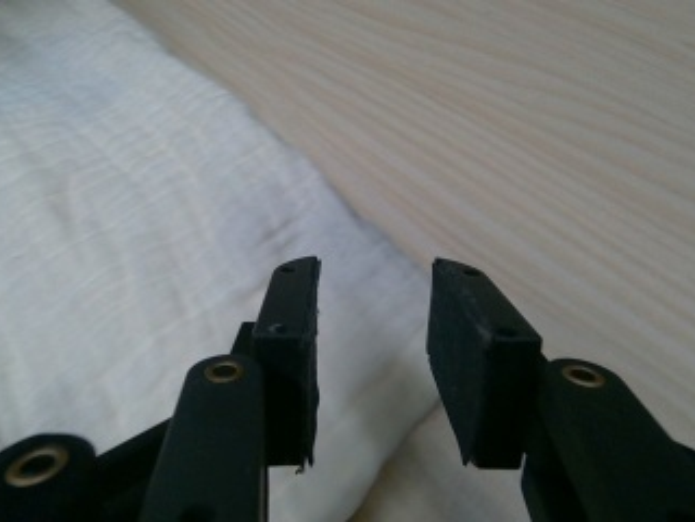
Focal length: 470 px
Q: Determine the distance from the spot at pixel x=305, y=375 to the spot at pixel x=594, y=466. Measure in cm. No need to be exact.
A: Approximately 4 cm
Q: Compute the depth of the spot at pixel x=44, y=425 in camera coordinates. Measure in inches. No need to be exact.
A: Approximately 5 in
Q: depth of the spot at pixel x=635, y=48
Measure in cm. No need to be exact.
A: Approximately 22 cm
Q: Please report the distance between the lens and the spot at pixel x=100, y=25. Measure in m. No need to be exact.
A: Approximately 0.23 m
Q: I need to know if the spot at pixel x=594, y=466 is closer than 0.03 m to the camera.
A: No
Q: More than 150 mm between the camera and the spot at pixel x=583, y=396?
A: No
